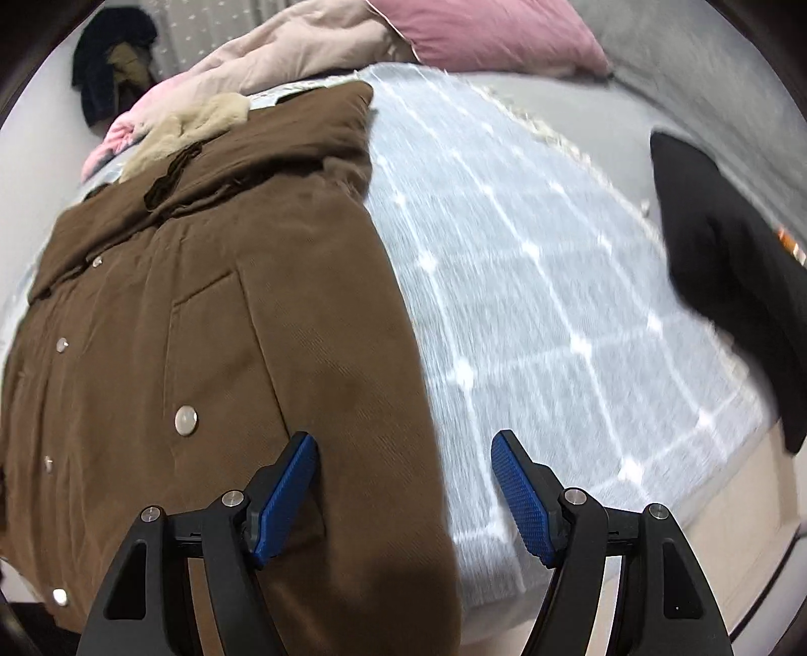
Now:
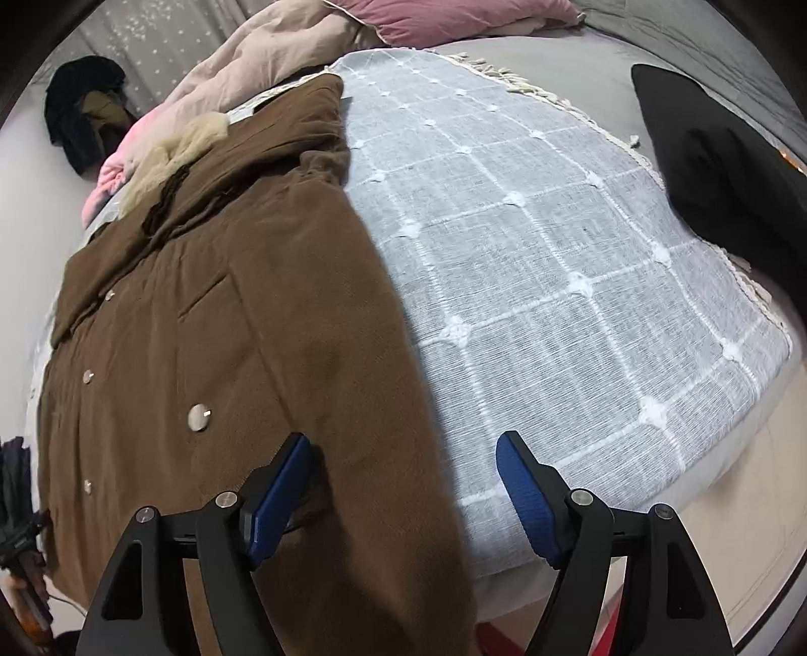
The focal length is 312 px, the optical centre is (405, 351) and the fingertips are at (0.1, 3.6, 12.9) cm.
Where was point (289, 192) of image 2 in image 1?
[311, 199]
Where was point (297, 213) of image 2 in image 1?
[319, 224]
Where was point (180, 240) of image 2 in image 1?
[182, 221]
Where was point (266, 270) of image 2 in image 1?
[279, 276]
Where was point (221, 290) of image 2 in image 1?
[226, 287]
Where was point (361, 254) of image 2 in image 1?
[379, 279]
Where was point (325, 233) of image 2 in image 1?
[345, 251]
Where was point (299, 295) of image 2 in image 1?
[313, 310]
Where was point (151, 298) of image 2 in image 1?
[144, 277]
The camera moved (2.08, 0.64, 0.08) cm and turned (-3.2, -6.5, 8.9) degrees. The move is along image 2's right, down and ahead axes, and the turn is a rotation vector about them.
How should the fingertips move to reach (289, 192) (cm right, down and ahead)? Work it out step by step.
In image 1: (311, 199)
Lens distortion: too large to triangulate
Depth ≈ 17.3 cm
Right of the camera ≈ -7.6 cm
Down from the camera ≈ -10.3 cm
Offset = (right, down, depth) - fingertips = (-7.6, -10.3, 17.3) - (0.1, 3.6, 12.9) = (-7.7, -13.9, 4.4) cm
Between the fingers? no
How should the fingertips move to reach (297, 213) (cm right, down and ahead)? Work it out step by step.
In image 1: (319, 224)
Lens distortion: too large to triangulate
Depth ≈ 16.0 cm
Right of the camera ≈ -6.3 cm
Down from the camera ≈ -7.9 cm
Offset = (right, down, depth) - fingertips = (-6.3, -7.9, 16.0) - (0.1, 3.6, 12.9) = (-6.4, -11.5, 3.1) cm
Between the fingers? no
